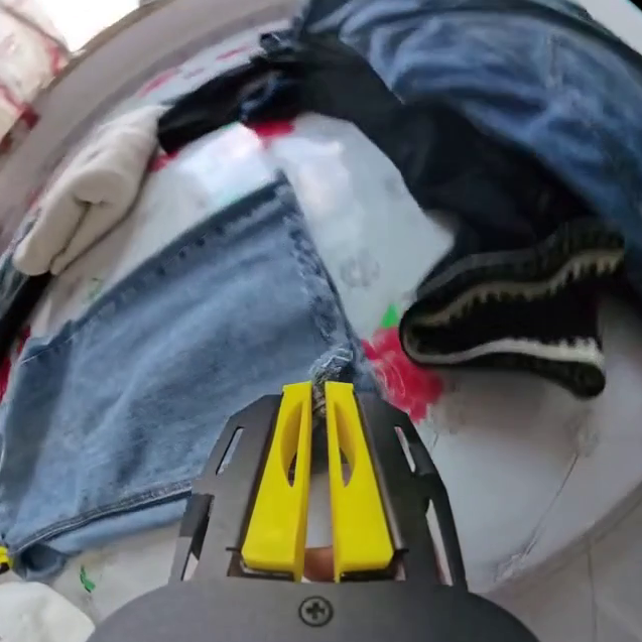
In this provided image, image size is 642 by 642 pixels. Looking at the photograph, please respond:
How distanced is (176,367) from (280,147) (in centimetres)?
31.3

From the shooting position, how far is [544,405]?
0.170 m

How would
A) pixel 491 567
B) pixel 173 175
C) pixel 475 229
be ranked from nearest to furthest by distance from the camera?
pixel 491 567 < pixel 475 229 < pixel 173 175

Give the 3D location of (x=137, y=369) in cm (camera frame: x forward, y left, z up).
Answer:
(25.2, 18.7, -4.1)

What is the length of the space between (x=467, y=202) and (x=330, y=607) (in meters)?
0.277

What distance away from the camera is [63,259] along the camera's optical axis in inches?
15.67

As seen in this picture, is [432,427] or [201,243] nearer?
[432,427]

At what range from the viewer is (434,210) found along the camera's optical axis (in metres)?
0.260

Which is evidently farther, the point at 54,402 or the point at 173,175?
the point at 173,175

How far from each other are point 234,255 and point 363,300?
13.9cm

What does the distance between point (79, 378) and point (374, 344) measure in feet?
1.178

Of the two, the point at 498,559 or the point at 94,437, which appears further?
the point at 94,437

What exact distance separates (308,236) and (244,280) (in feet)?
0.241

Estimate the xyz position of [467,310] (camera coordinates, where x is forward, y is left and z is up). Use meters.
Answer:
(0.161, -0.087, 0.009)

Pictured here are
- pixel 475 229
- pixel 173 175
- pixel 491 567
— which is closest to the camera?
pixel 491 567

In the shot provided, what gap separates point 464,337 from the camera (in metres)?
0.165

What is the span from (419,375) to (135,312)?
11.98 inches

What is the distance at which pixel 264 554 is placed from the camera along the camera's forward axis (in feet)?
0.160

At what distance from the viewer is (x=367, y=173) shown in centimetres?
30.0

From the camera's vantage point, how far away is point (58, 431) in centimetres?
25.9

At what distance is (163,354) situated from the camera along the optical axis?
0.245 meters

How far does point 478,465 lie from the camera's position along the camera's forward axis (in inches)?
6.53

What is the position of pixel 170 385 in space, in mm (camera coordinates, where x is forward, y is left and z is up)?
(232, 137, -53)
